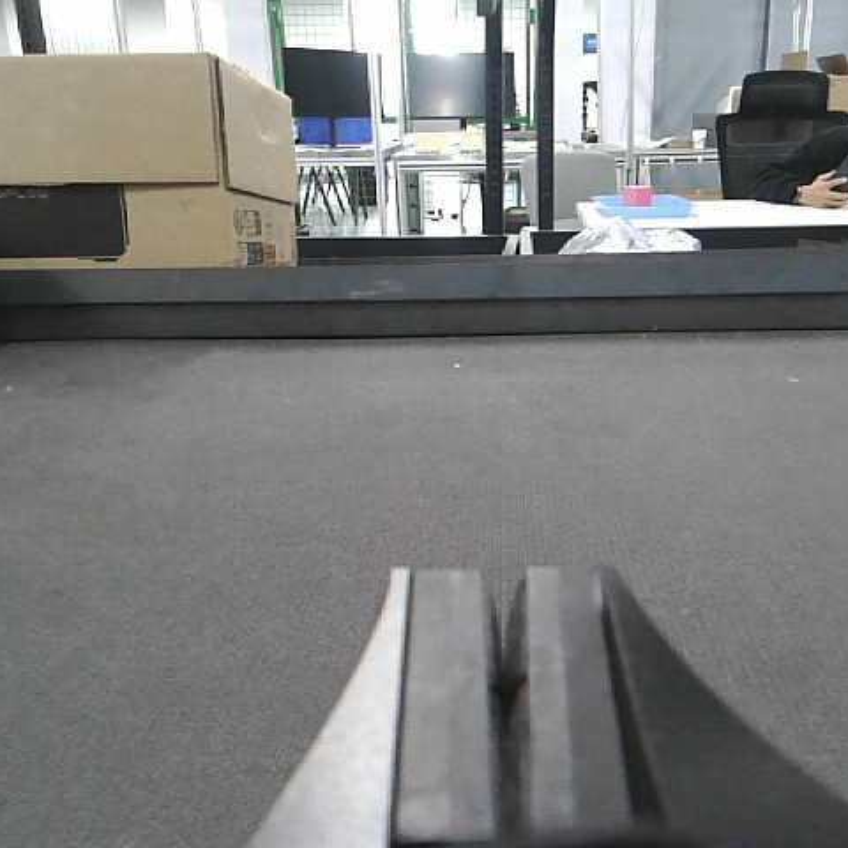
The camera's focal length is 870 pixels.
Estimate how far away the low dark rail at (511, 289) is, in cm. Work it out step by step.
Physical size ≈ 7.8 cm
Edge pixels: (511, 259), (512, 335)
Apparent size = √((512 - 511)² + (335 - 259)²) = 76 px
Distance from the camera = focal length · physical size / apparent size = 870 · 7.8 / 76 = 89.3 cm
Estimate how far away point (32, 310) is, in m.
0.913
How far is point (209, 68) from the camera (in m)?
0.874
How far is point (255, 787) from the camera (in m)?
0.309
